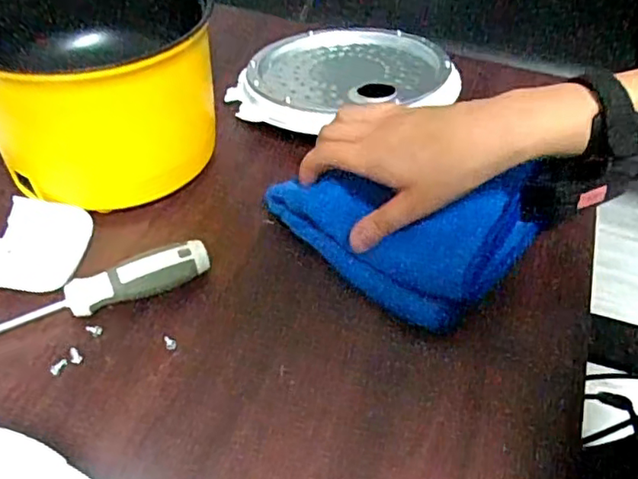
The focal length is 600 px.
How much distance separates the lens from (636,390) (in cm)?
49.4

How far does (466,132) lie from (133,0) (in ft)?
0.929

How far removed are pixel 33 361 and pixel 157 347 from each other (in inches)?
2.77

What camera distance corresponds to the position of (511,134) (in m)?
0.370

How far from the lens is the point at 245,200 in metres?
0.525

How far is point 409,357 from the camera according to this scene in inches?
14.85

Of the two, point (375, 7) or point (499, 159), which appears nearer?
point (499, 159)

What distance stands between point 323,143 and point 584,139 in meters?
0.172

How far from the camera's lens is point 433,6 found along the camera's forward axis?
1.860m

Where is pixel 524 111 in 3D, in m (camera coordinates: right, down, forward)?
(0.130, -0.081, 0.373)

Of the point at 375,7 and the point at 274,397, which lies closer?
the point at 274,397

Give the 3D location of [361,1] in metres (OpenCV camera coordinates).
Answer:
(0.140, -0.766, 1.943)

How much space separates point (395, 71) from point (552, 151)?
0.756 ft

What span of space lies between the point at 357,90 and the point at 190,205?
0.178m

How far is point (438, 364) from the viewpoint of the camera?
37.7 centimetres

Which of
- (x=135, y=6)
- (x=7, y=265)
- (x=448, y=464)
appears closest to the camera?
(x=448, y=464)

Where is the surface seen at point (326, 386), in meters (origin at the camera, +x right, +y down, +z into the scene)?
(0.005, 0.089, 0.363)

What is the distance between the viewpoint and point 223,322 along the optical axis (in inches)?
15.32

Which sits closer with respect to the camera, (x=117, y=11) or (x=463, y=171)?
(x=463, y=171)

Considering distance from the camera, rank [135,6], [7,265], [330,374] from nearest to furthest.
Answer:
[330,374], [7,265], [135,6]

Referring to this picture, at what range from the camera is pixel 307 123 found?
1.661ft

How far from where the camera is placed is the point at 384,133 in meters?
0.401

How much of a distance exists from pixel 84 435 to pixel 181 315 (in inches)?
3.56
